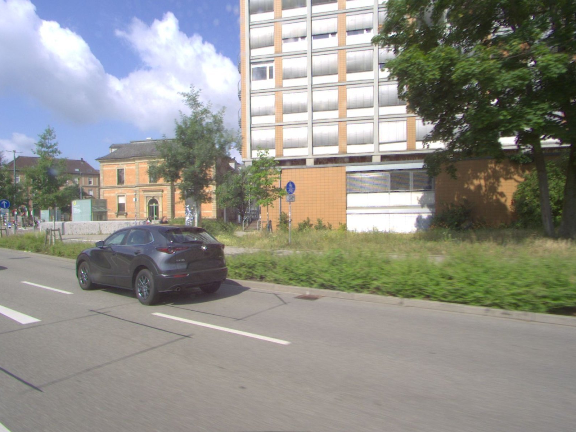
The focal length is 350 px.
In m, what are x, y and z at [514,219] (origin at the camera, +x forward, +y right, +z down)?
(22.80, 14.19, 0.23)

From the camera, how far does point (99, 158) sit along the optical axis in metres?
55.9

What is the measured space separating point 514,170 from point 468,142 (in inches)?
521

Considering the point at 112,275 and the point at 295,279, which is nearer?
the point at 112,275

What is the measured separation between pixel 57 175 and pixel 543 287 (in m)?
20.4

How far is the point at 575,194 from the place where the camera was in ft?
43.7

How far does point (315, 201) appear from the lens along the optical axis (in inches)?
1013

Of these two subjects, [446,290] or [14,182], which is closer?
[446,290]

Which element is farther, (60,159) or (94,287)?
(60,159)

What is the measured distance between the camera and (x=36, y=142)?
17.5m

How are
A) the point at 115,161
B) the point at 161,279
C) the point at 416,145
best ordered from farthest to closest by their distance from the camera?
the point at 115,161, the point at 416,145, the point at 161,279

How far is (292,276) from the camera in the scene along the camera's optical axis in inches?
331

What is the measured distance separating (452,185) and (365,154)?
14140 mm

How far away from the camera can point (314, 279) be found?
7897mm

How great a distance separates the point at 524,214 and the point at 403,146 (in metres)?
16.4

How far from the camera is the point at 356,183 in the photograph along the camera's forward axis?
28.0 m

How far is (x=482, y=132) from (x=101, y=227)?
35.2 meters

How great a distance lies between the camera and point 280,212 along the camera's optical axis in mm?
26208

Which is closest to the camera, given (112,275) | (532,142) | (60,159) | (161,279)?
(161,279)

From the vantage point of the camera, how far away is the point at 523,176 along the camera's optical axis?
22679 mm

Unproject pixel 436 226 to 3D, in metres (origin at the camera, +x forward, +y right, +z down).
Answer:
(22.11, 9.09, 0.66)

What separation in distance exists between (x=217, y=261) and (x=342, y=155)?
31729 millimetres

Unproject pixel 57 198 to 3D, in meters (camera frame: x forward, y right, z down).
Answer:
(17.81, -11.92, -0.85)
